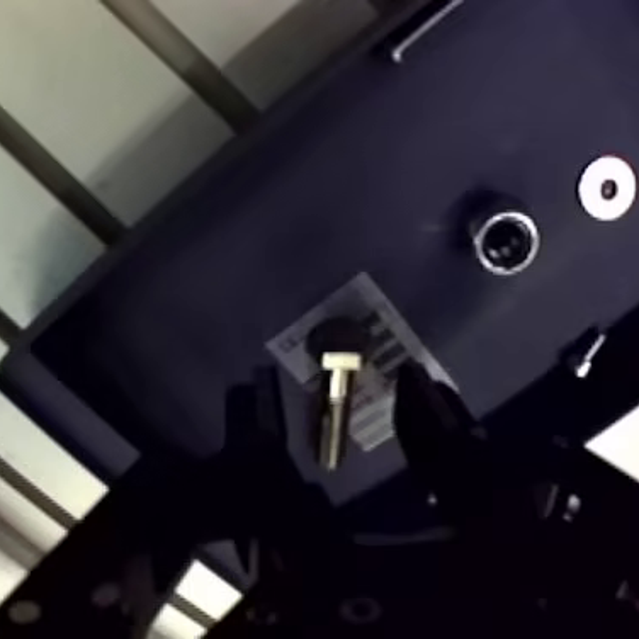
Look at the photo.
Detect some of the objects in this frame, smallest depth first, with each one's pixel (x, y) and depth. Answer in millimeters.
- white round washer: [607, 187], 156 mm
- silver metal ring: [503, 262], 160 mm
- metal bolt: [339, 344], 172 mm
- metal bolt: [592, 342], 173 mm

